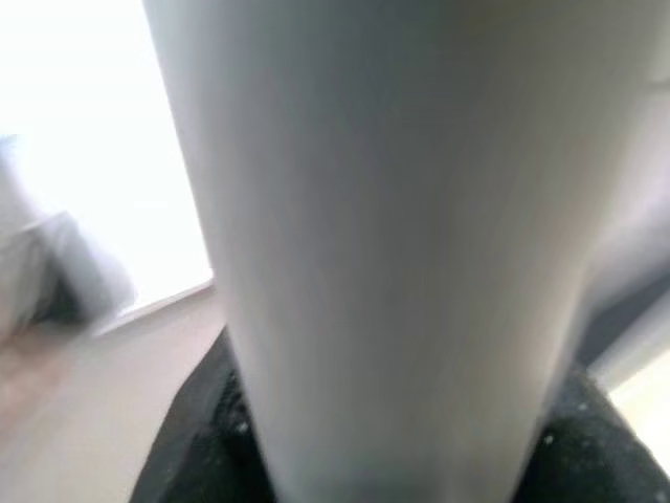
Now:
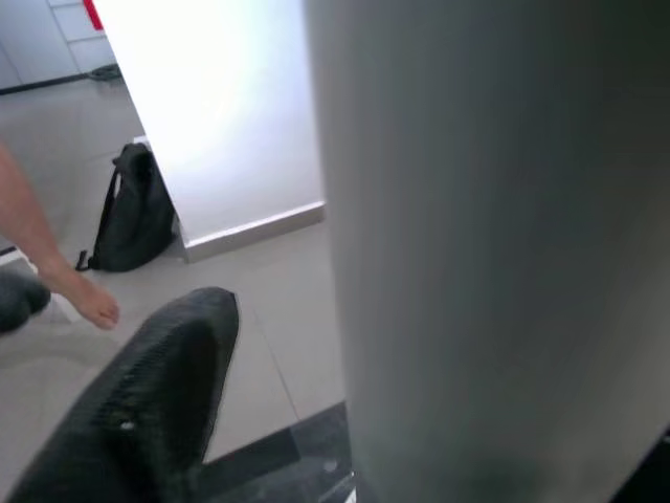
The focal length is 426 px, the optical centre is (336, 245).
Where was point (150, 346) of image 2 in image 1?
on the gripper
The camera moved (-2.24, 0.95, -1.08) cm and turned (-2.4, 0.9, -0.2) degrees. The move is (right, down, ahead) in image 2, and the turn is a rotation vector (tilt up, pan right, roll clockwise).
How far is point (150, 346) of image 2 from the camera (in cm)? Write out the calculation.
Match in image 1: it moves with the camera, so can't triangulate
Depth by eye ~ 7.1 cm
